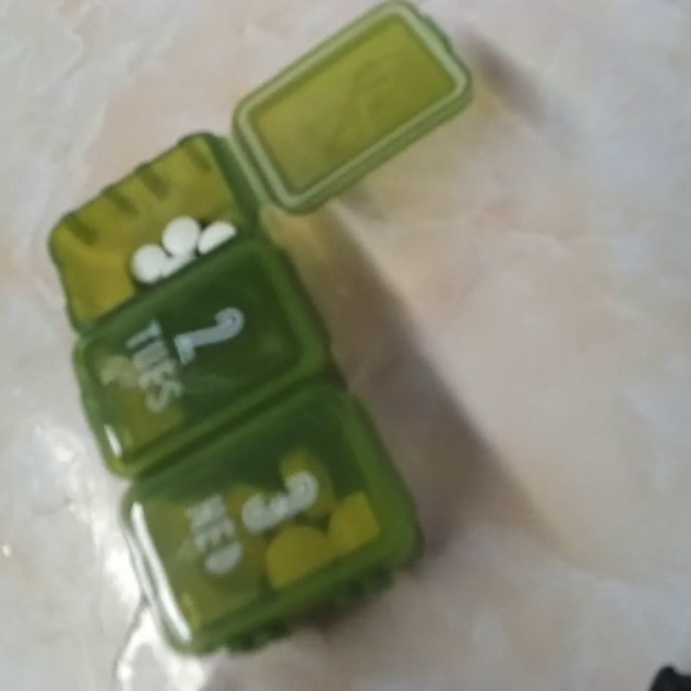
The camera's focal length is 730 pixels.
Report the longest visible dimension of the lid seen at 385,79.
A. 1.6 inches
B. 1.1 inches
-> A
